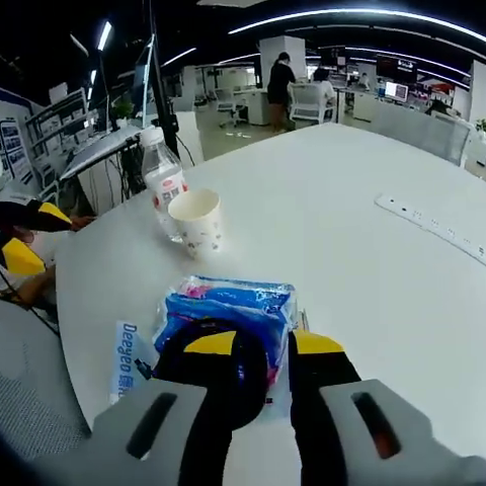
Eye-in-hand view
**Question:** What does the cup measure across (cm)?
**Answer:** 5.4 cm

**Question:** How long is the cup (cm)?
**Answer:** 9.3 cm

